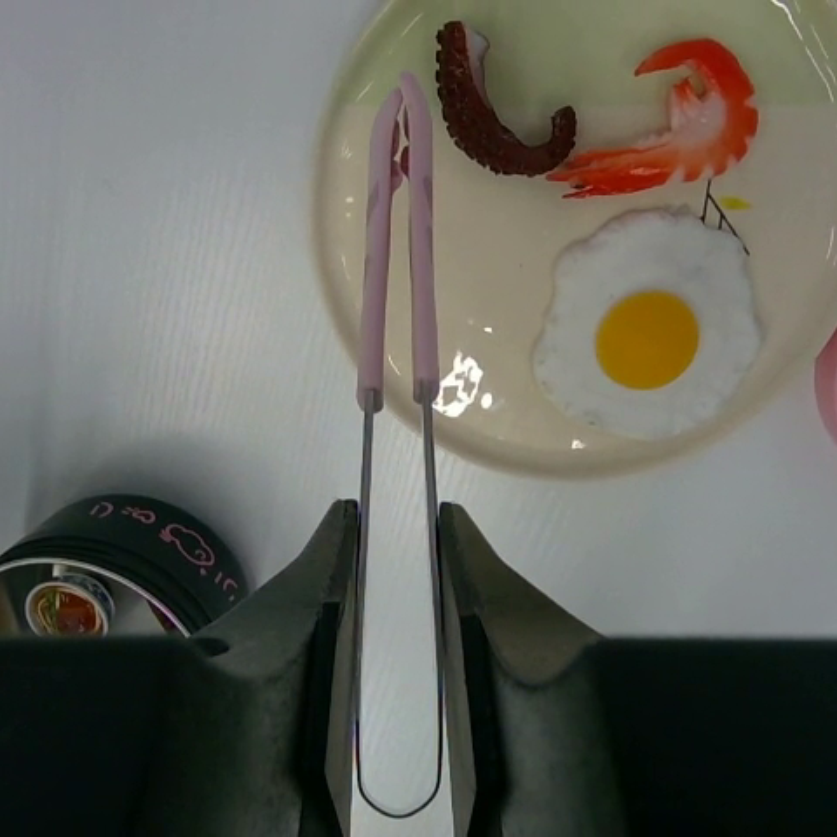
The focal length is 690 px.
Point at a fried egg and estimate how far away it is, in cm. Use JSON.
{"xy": [651, 339], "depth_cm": 26.7}
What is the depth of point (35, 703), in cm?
3.3
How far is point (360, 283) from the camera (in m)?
0.278
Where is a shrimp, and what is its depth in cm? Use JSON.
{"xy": [712, 126], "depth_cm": 23.7}
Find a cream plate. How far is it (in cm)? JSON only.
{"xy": [802, 199], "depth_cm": 25.0}
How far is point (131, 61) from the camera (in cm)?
26.0
